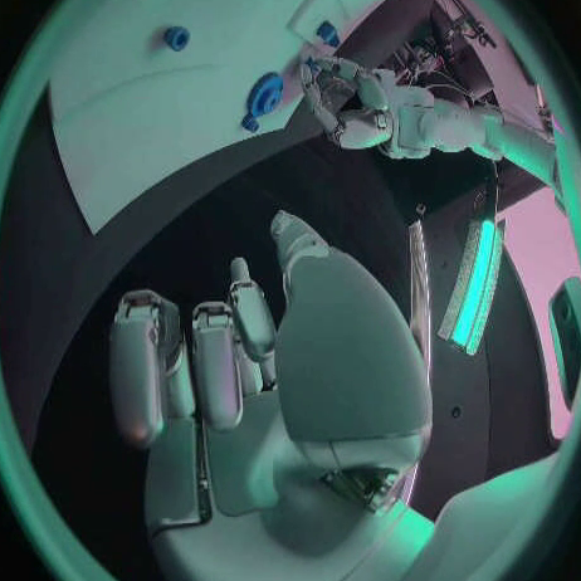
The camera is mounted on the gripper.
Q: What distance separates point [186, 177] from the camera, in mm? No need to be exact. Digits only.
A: 195
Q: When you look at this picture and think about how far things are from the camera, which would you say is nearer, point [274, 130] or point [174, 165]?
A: point [174, 165]
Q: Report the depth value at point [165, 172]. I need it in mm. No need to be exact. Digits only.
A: 149
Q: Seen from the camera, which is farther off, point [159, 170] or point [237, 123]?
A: point [237, 123]
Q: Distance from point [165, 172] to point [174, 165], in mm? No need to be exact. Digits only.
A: 13
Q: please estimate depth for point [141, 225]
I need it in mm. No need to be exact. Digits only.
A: 169
